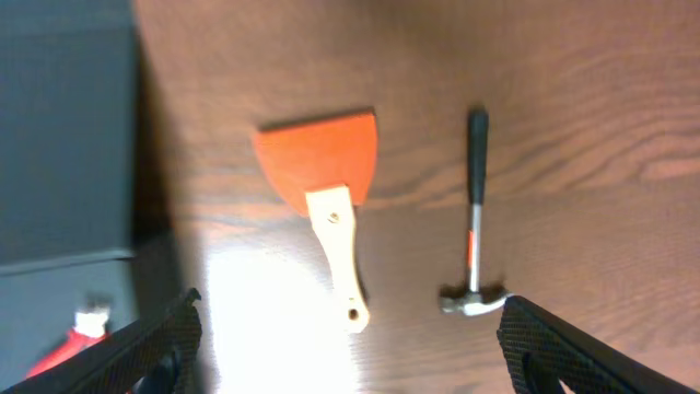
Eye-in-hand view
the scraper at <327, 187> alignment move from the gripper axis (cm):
left 1.7 and down 4.6
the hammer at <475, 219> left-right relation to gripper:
right
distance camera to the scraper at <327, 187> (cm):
29.5
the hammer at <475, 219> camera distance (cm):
31.5
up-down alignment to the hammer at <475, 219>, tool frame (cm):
down 7.9
